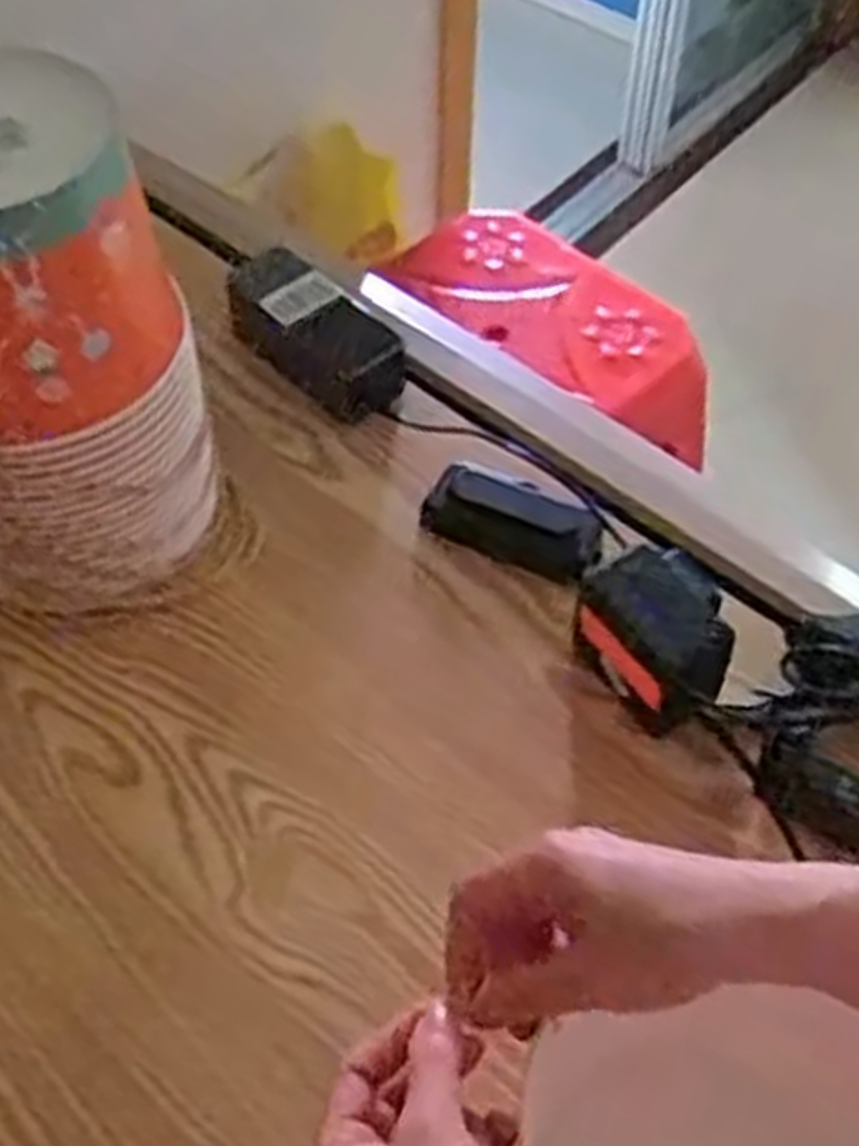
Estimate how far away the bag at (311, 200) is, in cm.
129.2
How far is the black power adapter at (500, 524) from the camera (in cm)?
79.3
